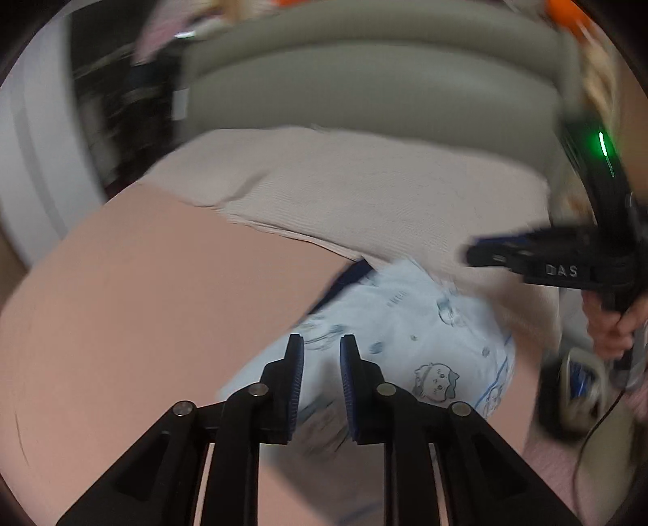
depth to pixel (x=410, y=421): 6 cm
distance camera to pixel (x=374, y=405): 8 cm
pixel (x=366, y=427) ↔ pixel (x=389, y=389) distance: 2 cm
